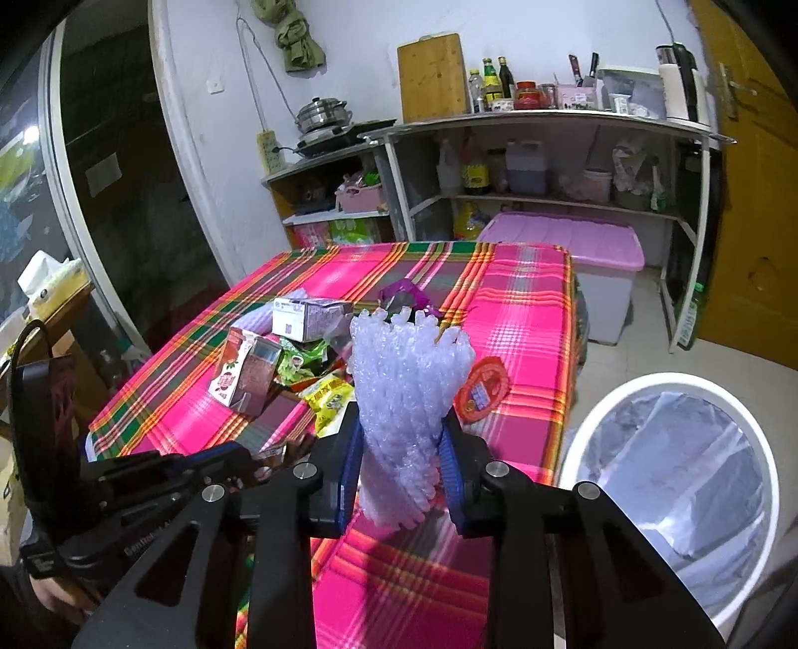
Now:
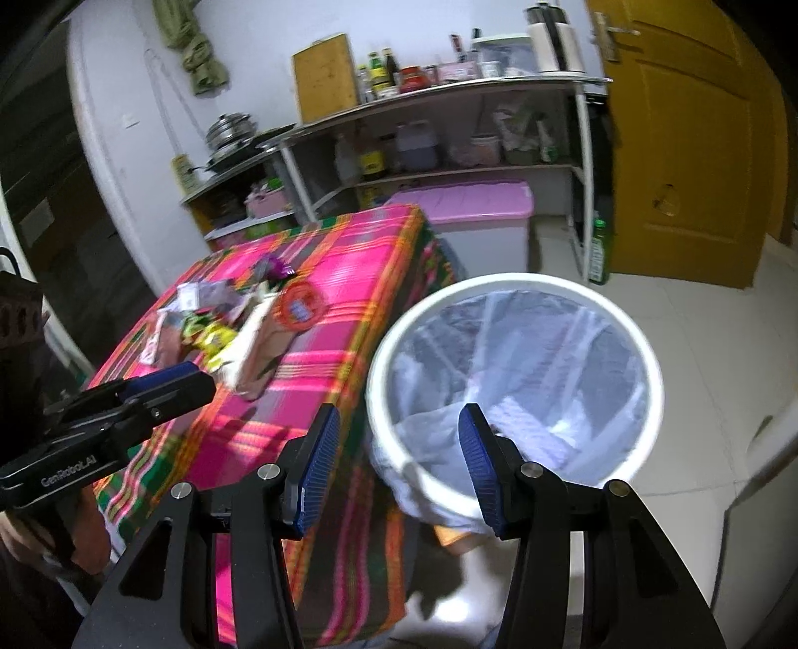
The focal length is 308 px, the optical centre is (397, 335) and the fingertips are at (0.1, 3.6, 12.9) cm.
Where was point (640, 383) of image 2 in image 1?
[763, 511]
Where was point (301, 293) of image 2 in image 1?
[487, 374]
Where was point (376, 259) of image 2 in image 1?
[552, 326]
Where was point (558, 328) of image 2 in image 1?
[704, 437]
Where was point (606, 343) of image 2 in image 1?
[740, 461]
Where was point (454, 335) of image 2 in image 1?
[614, 430]
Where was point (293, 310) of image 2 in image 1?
[473, 395]
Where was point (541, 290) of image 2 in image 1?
[705, 399]
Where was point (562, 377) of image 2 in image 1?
[690, 483]
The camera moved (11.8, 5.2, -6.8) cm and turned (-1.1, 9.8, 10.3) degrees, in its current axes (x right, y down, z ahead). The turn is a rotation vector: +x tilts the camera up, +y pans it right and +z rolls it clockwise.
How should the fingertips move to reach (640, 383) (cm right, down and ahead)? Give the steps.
In image 1: (763, 511)
Lens distortion: too large to triangulate
Depth ~ 19.1 cm
Right of the camera ~ 20.0 cm
Down from the camera ~ 3.9 cm
Offset = (right, down, depth) - fingertips = (20.0, 3.9, 19.1) - (0.1, 3.6, 12.9) = (19.9, 0.3, 6.2) cm
Between the fingers? no
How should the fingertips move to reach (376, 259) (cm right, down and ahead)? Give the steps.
In image 1: (552, 326)
Lens distortion: too large to triangulate
Depth ~ 35.1 cm
Right of the camera = (x - centre x) * depth / focal length = (376 - 397) * 35.1 / 308 = -2.4 cm
Down from the camera = (y - centre y) * depth / focal length = (259 - 335) * 35.1 / 308 = -8.7 cm
Offset = (right, down, depth) - fingertips = (-2.4, -8.7, 35.1) - (0.1, 3.6, 12.9) = (-2.5, -12.3, 22.2) cm
Between the fingers? no
